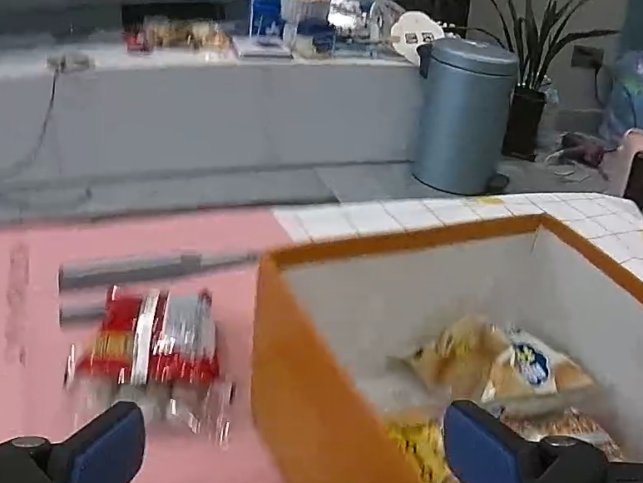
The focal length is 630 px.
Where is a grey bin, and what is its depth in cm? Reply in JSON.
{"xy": [472, 77], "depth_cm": 147.7}
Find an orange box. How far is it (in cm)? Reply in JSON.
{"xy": [338, 306], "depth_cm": 36.3}
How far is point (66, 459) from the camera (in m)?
0.100
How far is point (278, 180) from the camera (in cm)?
162.0
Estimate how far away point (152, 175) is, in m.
1.560
